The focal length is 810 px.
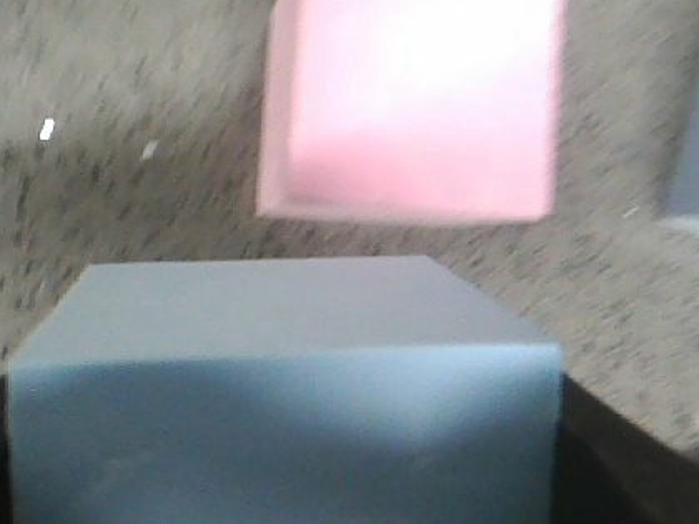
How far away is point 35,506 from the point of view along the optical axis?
8.7cm

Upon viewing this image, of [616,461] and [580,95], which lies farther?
[580,95]

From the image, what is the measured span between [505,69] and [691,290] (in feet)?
0.386

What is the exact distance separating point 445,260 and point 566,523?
16.3 centimetres

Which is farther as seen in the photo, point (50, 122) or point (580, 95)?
point (580, 95)

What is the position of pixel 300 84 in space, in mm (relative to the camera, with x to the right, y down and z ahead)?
(-11, -40, 183)

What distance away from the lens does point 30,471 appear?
8.6 centimetres

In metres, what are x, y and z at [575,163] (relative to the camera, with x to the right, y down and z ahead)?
(0.070, -0.031, 0.262)

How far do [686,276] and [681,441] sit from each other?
52mm

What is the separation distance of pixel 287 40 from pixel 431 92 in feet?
0.128

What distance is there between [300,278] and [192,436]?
0.138 ft

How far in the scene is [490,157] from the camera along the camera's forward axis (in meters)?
0.194

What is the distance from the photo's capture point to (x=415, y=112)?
18.9 centimetres

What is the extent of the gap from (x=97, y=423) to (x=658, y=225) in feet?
0.726

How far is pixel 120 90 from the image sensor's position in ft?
0.766

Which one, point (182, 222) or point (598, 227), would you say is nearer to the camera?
point (182, 222)

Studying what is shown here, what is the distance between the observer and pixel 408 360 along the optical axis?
0.303 feet

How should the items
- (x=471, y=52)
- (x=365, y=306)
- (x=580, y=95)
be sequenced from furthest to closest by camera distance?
(x=580, y=95)
(x=471, y=52)
(x=365, y=306)

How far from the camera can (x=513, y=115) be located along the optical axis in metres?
0.194

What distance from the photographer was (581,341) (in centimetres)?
26.4

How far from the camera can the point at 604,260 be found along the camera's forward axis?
265 mm

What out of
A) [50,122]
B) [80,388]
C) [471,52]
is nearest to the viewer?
[80,388]

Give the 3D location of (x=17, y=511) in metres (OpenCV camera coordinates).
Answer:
(-0.036, 0.027, 0.087)
